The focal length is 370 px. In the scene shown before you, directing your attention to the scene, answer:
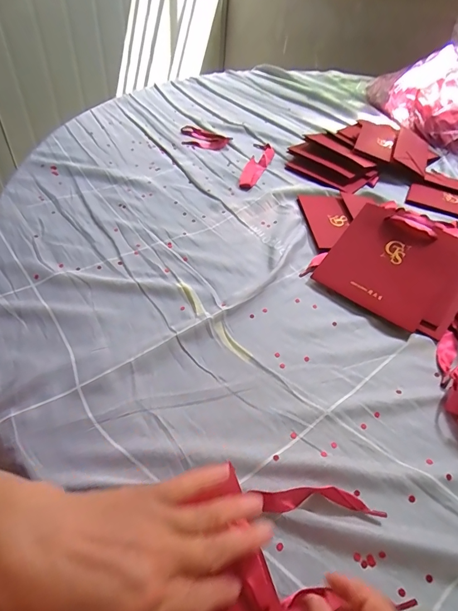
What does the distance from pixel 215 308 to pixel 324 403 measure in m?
0.164

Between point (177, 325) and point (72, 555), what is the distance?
257mm

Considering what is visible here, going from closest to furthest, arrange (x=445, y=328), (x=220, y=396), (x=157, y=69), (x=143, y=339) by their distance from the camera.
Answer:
(x=220, y=396)
(x=143, y=339)
(x=445, y=328)
(x=157, y=69)

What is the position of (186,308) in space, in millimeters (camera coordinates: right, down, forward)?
(-51, 3, 446)

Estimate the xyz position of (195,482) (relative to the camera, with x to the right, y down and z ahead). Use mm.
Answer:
(-23, 123, 260)

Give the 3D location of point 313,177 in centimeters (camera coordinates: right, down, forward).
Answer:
(16.1, -24.3, 71.0)

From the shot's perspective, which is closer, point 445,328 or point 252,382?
point 252,382

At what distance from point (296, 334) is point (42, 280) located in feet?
1.034

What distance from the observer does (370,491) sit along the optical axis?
1.063 ft

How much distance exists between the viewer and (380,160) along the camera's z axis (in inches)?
28.48

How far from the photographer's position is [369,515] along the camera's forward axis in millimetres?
308

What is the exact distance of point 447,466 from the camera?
0.346m

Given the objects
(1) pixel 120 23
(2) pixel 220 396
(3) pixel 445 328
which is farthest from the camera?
(1) pixel 120 23

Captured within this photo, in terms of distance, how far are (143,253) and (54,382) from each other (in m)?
0.212

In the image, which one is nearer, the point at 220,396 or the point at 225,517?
the point at 225,517

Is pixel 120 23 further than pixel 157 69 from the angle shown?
No

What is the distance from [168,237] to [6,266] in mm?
210

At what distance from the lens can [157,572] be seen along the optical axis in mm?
202

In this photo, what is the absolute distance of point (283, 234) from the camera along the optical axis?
0.564 meters

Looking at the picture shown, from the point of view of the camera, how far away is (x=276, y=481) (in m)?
0.324

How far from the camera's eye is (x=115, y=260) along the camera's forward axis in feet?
1.632

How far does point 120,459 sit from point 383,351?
30.4 centimetres

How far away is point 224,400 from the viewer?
37.1 cm
